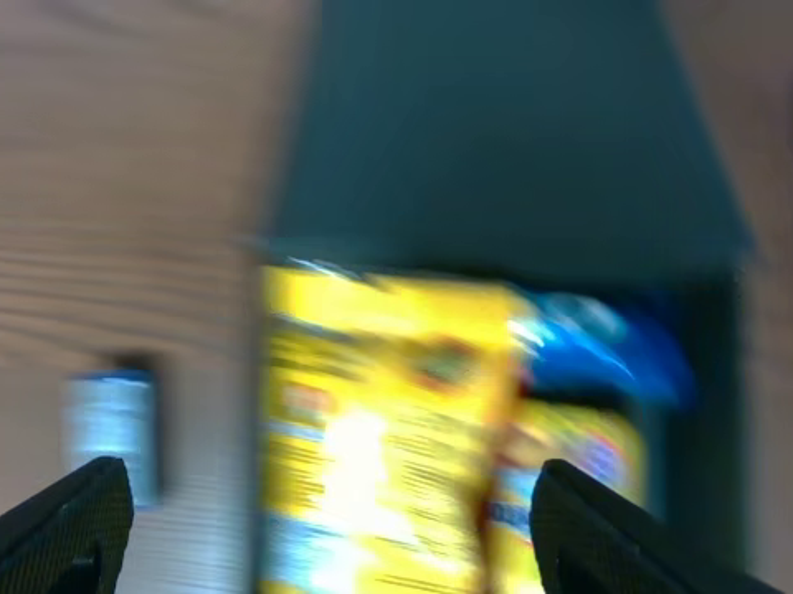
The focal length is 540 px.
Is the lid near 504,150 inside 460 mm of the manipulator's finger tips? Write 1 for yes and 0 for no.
1
